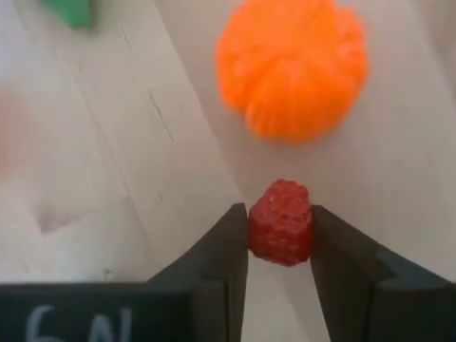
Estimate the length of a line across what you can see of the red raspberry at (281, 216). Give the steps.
Actual span ~ 2.7 cm
Opposite edges: (279, 263), (283, 179)
Span in the image = sqrt((283 - 279)**2 + (263 - 179)**2) = 84 px
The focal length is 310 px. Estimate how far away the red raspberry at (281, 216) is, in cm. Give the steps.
Distance = focal length * actual span / span in the image = 310 * 2.7 / 84 = 10.0 cm
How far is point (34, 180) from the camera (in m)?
0.14
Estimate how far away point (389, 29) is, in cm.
11.8
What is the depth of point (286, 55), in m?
0.09
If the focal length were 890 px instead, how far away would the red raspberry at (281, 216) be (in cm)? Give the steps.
Distance = focal length * actual span / span in the image = 890 * 2.7 / 84 = 28.6 cm
